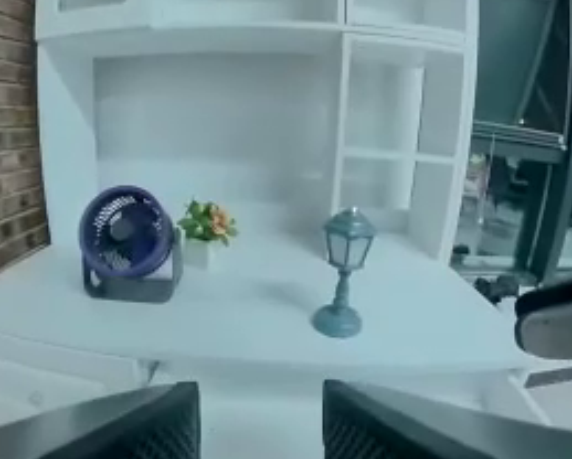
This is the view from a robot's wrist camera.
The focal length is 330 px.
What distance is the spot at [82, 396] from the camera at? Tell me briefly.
441 mm from the camera.
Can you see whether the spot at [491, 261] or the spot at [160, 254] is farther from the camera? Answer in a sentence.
I think the spot at [491, 261].
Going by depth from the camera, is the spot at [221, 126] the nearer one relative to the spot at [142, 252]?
No.
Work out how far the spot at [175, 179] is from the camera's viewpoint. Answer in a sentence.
The camera is 1008 mm from the spot at [175, 179].
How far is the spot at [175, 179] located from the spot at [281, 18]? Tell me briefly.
approx 573 mm
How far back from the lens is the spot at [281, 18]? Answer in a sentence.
The spot at [281, 18] sits about 823 mm away.
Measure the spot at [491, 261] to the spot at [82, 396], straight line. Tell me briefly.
Approximately 1843 mm.
